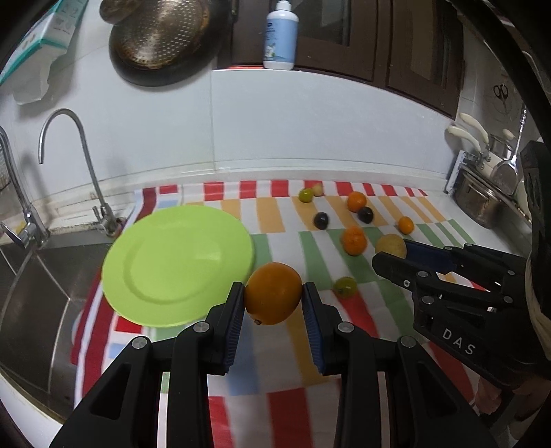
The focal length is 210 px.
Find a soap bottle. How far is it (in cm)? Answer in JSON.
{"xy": [284, 58], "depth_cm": 29.2}
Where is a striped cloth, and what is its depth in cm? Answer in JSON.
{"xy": [274, 400], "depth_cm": 15.0}
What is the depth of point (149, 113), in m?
0.302
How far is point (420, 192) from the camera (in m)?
0.496
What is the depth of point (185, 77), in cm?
27.2
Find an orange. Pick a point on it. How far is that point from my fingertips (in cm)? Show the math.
Where the fingertips would meet: at (272, 289), depth ≈ 13.1 cm
Orange: at (274, 286), depth ≈ 11.0 cm
Ahead = object depth - fingertip depth = 11.0 - 13.1 = -2.1 cm
Right of the fingertips ≈ 0.1 cm
Down from the fingertips ≈ -0.7 cm
Distance = sqrt(ahead^2 + right^2 + down^2) = sqrt((-2.1)^2 + 0.1^2 + (-0.7)^2) = 2.2 cm
